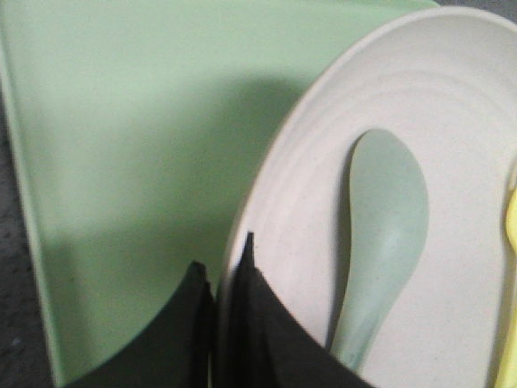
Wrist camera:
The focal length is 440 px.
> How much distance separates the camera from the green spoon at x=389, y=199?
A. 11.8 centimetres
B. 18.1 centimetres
B
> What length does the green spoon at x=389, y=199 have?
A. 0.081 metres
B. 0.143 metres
A
